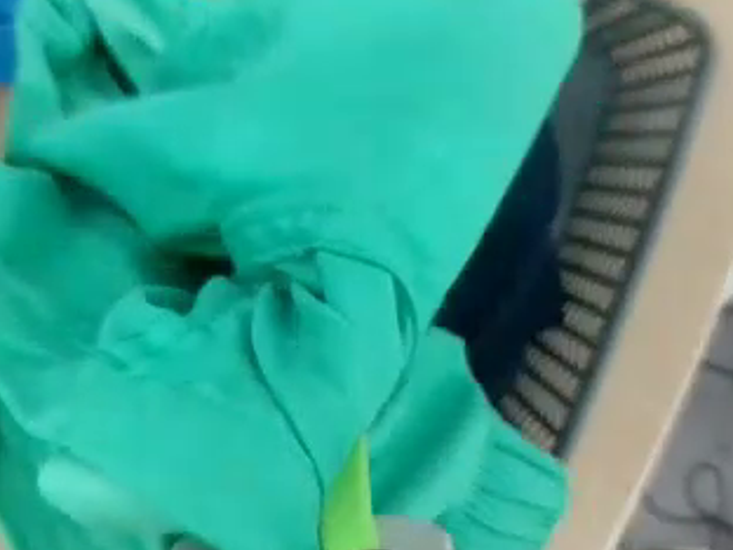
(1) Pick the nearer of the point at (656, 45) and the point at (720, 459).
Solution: point at (656, 45)
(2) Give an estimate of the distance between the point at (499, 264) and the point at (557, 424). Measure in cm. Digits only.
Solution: 10.9
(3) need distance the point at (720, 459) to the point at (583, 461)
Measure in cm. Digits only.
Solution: 115.7
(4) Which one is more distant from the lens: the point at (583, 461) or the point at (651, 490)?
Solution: point at (651, 490)
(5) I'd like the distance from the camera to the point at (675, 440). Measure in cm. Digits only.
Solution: 155.7
